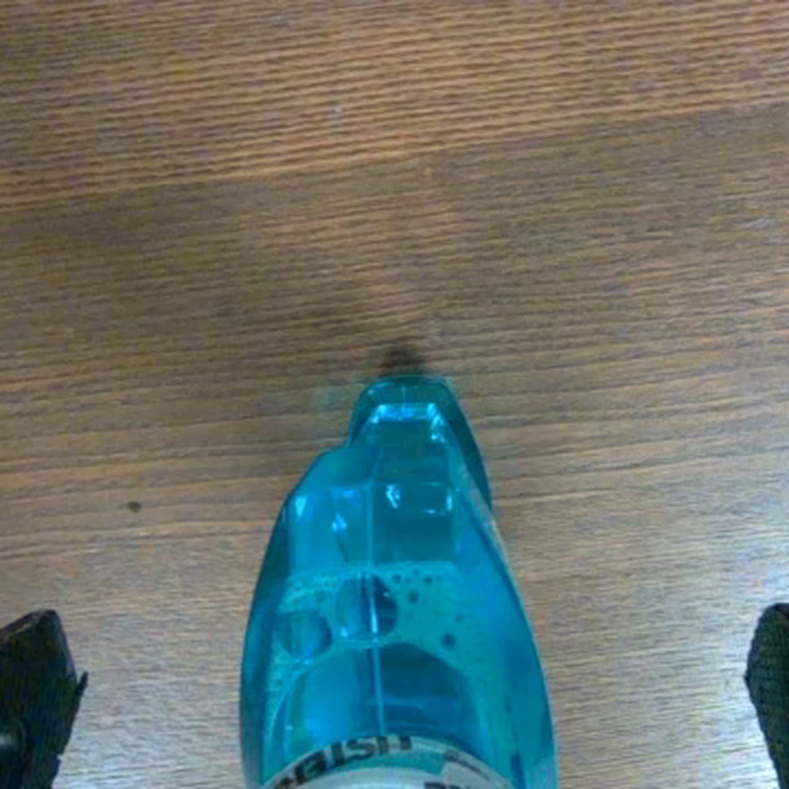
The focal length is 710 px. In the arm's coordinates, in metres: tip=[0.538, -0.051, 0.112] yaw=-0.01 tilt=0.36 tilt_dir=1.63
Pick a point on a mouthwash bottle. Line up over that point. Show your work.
Mouthwash bottle: at (391, 700)
Where the gripper would land: (414, 647)
Offset right in the image ≈ -0.002 m
Offset up in the image ≈ 0.004 m
Image right, in the arm's axes = (cos(yaw), sin(yaw)) = (cos(-0.01), sin(-0.01)) = (1.000, -0.010)
Image up, in the arm's axes = (-sin(yaw), cos(yaw)) = (0.010, 1.000)
Move = offset right * image right + offset up * image up = -0.002 * (1.000, -0.010) + 0.004 * (0.010, 1.000) = (-0.002, 0.004) m
Target = tip + move = (0.538, -0.051) + (-0.002, 0.004) = (0.536, -0.047) m
Distance to move = sqrt((-0.002)^2 + 0.004^2) = 0.004 m
Lined up to begin with (within 0.02 m)? 0.004 < 0.02, so yes
